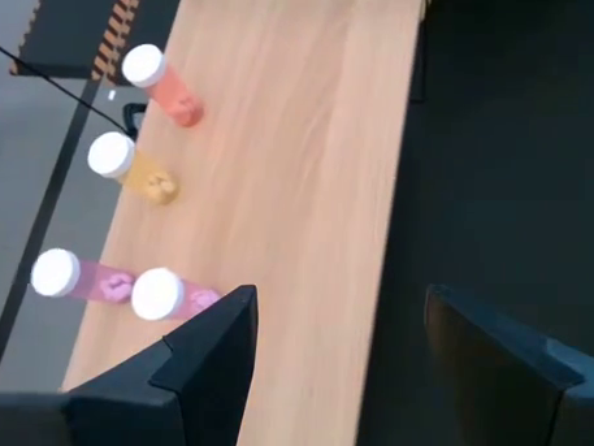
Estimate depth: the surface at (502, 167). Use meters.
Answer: 0.390 m
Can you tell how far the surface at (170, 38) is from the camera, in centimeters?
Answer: 34.6 cm
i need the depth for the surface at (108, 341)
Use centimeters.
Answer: 28.0 cm
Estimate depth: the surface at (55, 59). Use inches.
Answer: 70.9 in
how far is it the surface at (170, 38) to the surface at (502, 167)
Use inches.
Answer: 12.4 in
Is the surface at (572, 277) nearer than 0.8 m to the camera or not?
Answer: yes
